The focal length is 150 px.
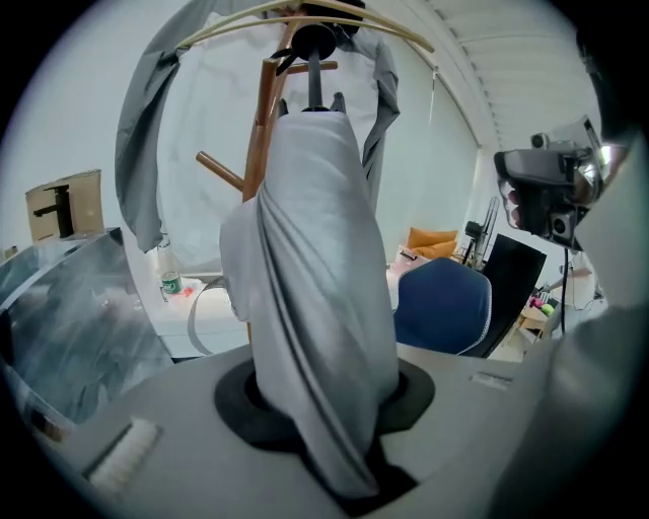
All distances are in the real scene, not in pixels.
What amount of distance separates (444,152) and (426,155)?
0.410 m

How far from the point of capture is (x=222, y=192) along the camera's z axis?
0.771 feet

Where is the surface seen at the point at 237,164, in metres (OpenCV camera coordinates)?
(-0.137, -0.150, 0.201)

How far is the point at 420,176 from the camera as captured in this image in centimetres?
112.6

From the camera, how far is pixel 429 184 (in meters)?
1.222

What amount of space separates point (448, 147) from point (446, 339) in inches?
74.31

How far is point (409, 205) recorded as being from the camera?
1201mm

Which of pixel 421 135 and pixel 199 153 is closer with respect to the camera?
pixel 199 153

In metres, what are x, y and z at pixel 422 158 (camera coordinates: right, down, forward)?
(0.849, -0.871, 1.054)

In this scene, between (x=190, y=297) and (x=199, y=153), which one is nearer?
(x=199, y=153)

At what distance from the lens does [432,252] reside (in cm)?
110.1

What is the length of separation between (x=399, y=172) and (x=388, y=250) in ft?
2.182

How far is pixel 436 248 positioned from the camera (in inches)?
43.35

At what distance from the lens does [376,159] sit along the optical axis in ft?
0.983

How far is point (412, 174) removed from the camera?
1075mm

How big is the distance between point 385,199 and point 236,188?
1.090 metres

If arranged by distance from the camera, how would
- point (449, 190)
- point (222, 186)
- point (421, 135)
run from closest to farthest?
point (222, 186), point (421, 135), point (449, 190)

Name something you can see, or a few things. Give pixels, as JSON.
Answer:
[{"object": "folded grey umbrella", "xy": [313, 284]}]
